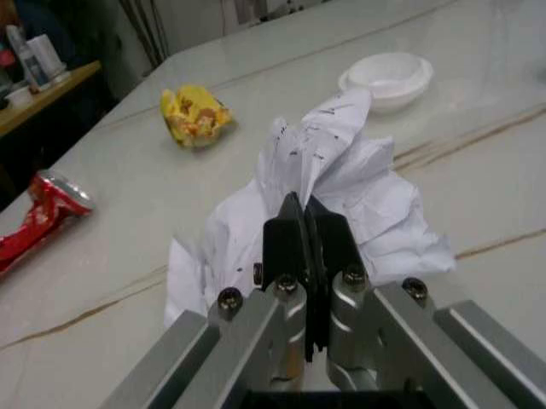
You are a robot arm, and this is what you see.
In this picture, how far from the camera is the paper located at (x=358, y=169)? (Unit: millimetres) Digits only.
158
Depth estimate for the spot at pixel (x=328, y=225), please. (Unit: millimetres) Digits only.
116
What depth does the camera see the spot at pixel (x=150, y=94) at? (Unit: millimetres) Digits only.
592
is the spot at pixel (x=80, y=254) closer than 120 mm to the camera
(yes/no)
no
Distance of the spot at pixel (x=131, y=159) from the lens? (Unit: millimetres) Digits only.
384
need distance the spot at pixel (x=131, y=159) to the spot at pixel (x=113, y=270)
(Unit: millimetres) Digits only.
183
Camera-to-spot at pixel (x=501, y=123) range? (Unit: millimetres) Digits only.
225
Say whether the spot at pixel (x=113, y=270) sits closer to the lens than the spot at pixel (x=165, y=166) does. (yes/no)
yes
